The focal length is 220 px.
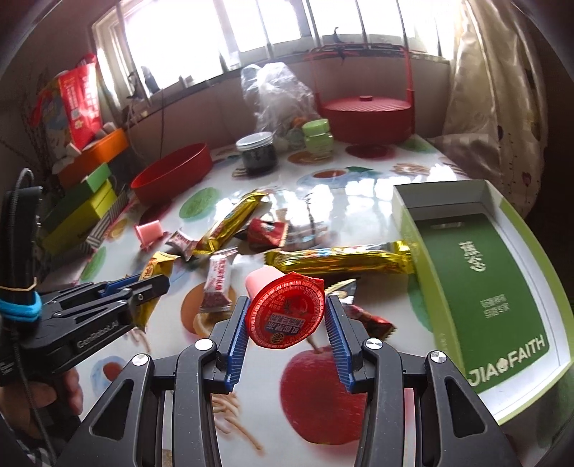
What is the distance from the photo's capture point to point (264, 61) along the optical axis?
46.9cm

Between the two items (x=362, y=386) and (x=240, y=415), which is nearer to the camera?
(x=362, y=386)

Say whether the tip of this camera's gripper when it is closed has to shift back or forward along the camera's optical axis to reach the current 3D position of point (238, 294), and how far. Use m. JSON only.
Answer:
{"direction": "forward", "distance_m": 0.082}

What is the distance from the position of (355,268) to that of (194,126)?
654mm

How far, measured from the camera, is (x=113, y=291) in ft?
0.479

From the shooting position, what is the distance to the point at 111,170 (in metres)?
0.508

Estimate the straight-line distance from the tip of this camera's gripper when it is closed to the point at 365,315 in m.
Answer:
0.059

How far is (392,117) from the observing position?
0.353 metres

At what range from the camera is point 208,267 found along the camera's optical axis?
24.8 cm

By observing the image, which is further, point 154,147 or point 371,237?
point 154,147

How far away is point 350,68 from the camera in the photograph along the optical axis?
0.453 meters

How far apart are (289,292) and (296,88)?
0.471 m

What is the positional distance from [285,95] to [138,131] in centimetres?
53.5

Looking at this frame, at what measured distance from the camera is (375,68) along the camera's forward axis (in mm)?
447

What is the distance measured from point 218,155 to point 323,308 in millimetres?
557

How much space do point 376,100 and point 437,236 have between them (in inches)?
15.10

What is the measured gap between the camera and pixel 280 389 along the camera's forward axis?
13.9 cm

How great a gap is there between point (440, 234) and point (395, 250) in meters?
0.070

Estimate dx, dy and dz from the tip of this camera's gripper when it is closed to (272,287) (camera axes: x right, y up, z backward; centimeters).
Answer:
(-0.8, 1.6, 2.6)

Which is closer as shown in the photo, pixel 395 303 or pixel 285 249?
pixel 395 303

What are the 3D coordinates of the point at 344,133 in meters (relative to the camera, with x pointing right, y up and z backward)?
(0.124, 0.234, -0.412)

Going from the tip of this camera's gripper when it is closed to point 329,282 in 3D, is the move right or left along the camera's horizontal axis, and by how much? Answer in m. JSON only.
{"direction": "right", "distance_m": 0.038}

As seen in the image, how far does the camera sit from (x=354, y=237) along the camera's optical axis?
0.229m

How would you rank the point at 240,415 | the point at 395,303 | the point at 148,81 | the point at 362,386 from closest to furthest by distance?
1. the point at 362,386
2. the point at 240,415
3. the point at 395,303
4. the point at 148,81

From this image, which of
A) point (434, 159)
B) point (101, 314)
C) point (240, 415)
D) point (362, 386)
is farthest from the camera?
point (434, 159)

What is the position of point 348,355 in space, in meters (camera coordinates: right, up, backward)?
(0.023, -0.041, -0.072)

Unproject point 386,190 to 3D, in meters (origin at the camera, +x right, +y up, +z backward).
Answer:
(0.138, 0.073, -0.275)
